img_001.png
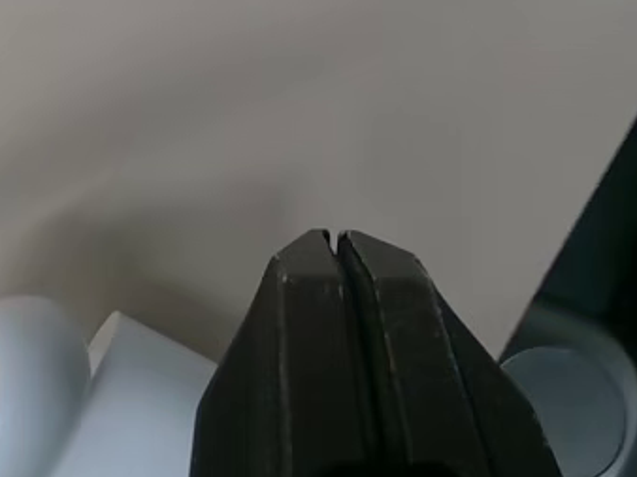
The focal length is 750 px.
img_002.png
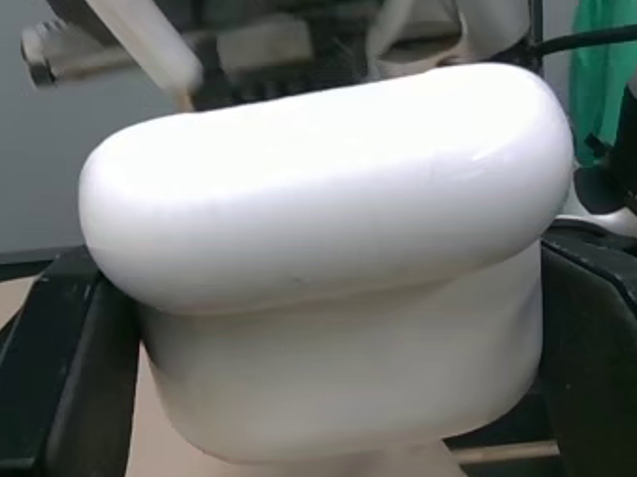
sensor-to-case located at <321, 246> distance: 0.072 metres.
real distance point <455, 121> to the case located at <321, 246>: 0.018 metres.
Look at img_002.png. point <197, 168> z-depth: 0.072 metres.
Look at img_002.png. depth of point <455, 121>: 0.072 metres.
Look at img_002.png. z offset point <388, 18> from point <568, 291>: 0.078 metres.
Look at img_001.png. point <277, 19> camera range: 0.114 metres.
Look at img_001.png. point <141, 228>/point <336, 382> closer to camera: Point <336, 382>.
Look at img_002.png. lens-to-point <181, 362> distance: 0.087 metres.
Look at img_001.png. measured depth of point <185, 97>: 0.112 metres.
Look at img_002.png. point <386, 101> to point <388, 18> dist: 0.096 metres.
